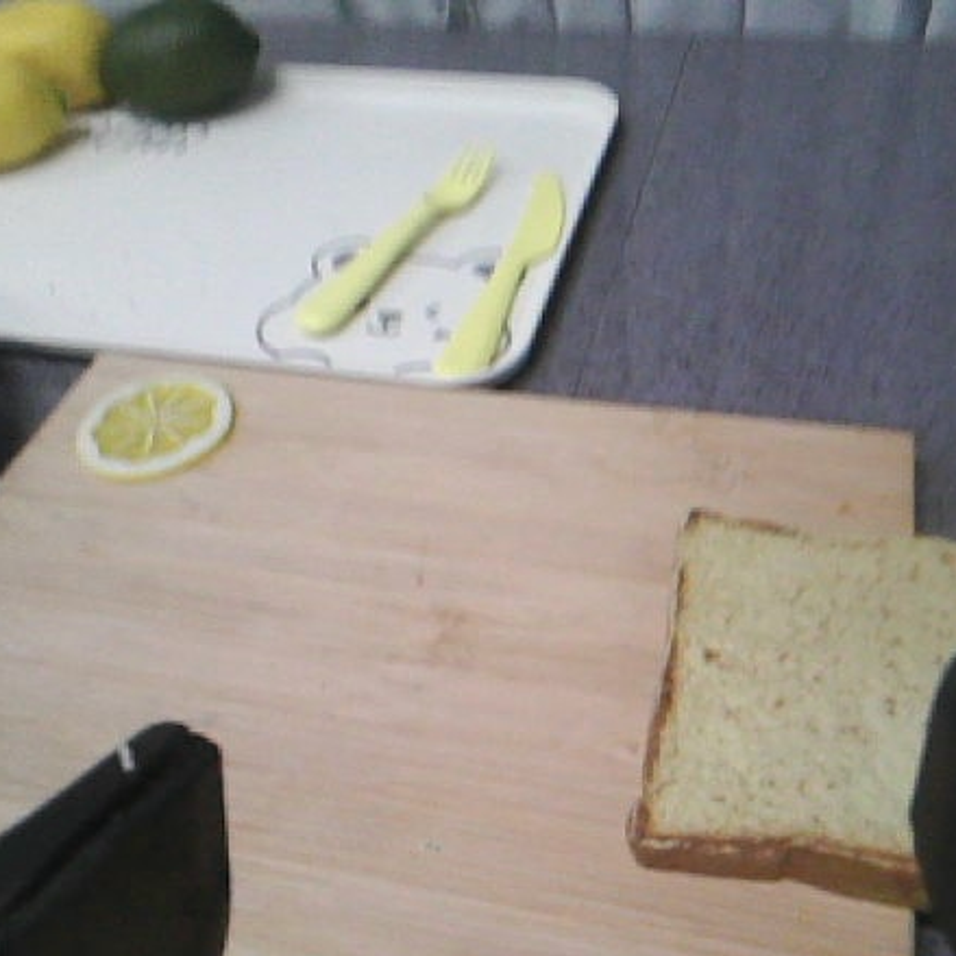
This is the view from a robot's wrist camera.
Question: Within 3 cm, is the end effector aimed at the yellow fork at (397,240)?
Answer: no

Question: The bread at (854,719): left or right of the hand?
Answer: right

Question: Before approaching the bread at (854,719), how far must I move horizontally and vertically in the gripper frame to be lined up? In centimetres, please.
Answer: right 8 cm, down 9 cm

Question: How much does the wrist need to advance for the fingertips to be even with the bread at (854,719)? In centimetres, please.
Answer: 16 cm

